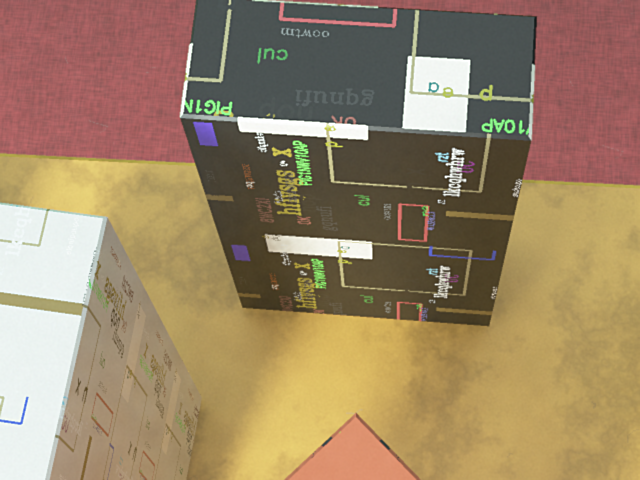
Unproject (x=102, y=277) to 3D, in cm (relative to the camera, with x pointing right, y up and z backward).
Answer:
(-5.2, -0.9, -34.4)

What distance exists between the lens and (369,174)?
0.391 meters

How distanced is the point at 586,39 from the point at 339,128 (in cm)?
119.8

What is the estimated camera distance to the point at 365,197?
1.337 ft

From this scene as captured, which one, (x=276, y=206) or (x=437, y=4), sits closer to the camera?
(x=276, y=206)

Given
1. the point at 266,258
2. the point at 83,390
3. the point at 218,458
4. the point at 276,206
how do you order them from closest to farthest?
the point at 83,390, the point at 276,206, the point at 266,258, the point at 218,458

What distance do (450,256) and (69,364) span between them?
0.512 feet

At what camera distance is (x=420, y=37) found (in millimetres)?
371

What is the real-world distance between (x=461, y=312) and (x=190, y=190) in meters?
0.113

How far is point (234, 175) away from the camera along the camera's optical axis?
40.1 centimetres

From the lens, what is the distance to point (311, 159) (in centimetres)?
38.5

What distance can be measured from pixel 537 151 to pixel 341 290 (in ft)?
3.327

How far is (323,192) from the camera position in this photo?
40.7 centimetres

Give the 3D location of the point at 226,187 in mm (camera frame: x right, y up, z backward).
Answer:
(-26, 15, -410)

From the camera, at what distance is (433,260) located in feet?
1.486

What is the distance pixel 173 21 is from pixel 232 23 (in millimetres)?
1193

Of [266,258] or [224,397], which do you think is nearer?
[266,258]

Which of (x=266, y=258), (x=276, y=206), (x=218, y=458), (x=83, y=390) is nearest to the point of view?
(x=83, y=390)

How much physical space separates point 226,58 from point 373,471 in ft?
0.436

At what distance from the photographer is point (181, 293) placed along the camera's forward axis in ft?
1.723

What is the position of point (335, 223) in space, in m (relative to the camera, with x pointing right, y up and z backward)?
(0.005, 0.005, -0.430)

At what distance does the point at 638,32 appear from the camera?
59.70 inches

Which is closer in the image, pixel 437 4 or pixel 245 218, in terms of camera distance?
pixel 245 218
